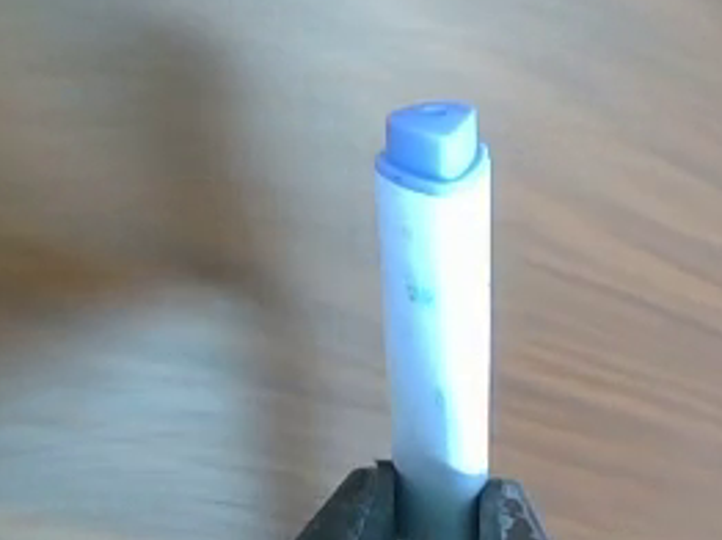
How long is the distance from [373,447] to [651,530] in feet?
0.250

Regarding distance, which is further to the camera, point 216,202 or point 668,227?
point 668,227

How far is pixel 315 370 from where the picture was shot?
0.620 feet

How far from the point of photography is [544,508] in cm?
22.0

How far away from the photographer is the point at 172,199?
0.170m

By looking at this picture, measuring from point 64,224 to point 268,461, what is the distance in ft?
0.182

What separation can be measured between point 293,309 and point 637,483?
0.304 ft

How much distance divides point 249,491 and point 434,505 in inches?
2.46

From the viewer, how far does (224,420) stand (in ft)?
0.611

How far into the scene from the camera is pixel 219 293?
17.8 cm

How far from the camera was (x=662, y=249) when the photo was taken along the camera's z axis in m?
0.207

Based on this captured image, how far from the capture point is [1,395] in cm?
17.1

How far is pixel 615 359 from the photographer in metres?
0.212

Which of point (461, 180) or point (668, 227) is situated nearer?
point (461, 180)

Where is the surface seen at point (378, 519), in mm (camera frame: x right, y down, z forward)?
(2, 28, 122)

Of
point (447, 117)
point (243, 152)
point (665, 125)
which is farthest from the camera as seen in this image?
point (665, 125)

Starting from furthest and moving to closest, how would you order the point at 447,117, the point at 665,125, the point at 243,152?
the point at 665,125 > the point at 243,152 > the point at 447,117

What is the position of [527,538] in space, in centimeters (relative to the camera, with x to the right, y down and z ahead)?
(1.8, 2.9, 11.3)

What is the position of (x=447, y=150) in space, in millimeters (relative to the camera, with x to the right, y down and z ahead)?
(9, -13, 114)

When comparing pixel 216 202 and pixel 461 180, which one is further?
pixel 216 202

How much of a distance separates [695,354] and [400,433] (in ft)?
0.351

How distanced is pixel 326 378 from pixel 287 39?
0.193 feet

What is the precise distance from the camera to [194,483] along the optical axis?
18.8 centimetres
